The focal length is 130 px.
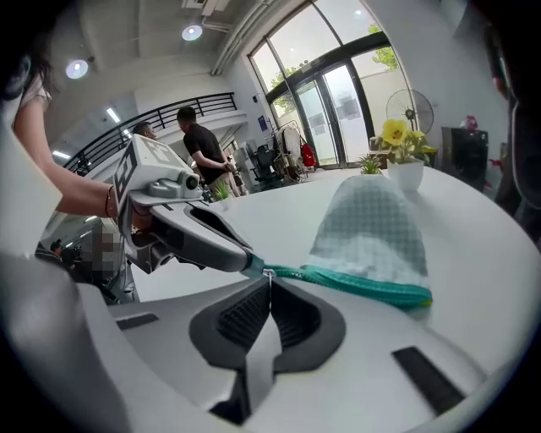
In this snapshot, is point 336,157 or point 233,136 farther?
point 233,136

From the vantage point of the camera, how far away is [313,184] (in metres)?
0.460

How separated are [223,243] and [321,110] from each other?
363.4cm

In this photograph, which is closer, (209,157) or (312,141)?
(209,157)

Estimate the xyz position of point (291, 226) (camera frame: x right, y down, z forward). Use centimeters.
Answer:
(4.5, 2.7, 27.1)

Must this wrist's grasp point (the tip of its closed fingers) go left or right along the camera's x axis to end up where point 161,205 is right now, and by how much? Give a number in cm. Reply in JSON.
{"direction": "left", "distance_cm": 10.2}

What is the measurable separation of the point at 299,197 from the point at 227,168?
1048 mm

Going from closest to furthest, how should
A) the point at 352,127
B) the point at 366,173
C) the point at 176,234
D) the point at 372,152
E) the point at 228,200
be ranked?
1. the point at 176,234
2. the point at 366,173
3. the point at 228,200
4. the point at 372,152
5. the point at 352,127

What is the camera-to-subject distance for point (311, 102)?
246.1 centimetres

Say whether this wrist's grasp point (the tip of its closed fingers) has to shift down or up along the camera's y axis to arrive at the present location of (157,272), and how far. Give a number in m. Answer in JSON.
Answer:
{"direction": "down", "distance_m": 0.116}

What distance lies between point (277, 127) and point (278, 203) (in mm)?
4088

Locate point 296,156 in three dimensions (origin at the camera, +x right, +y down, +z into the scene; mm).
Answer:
(676, -1519, 3133)

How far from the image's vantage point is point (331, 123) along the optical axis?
244.9 cm

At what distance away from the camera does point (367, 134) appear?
2021mm

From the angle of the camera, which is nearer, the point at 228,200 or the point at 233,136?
the point at 228,200

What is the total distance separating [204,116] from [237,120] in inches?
43.61

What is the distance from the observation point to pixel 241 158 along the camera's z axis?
4.394 metres

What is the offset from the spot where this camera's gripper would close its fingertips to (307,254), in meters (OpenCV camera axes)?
(0.063, 0.010, 0.080)

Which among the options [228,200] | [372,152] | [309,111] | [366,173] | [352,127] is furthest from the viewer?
[309,111]

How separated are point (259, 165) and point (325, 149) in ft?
5.887

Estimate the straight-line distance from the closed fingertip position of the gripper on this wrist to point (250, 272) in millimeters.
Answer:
22

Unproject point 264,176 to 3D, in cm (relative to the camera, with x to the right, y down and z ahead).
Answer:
(-15.1, -90.2, 297.4)

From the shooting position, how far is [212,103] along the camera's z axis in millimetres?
3272

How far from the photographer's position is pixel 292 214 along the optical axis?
316mm

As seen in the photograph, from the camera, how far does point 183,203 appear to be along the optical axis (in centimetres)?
13.5

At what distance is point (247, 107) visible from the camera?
3530mm

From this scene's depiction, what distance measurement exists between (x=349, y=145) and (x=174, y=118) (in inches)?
192.07
